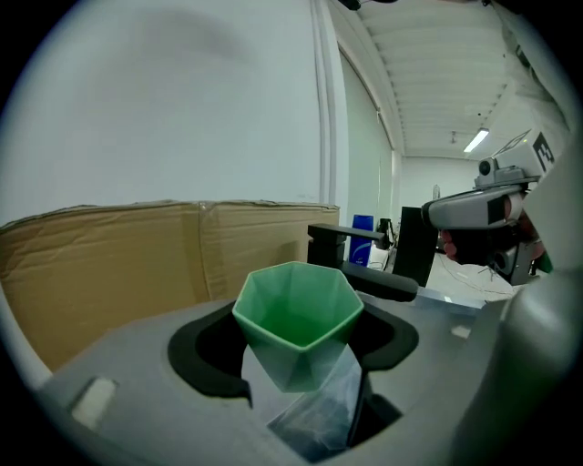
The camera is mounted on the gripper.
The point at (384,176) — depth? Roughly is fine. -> 2.03 m
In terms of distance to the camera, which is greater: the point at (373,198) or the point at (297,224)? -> the point at (373,198)
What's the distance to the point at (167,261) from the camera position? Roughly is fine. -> 0.11 m
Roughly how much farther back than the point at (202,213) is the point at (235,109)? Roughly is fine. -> 0.03 m
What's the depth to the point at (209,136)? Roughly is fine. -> 0.14 m
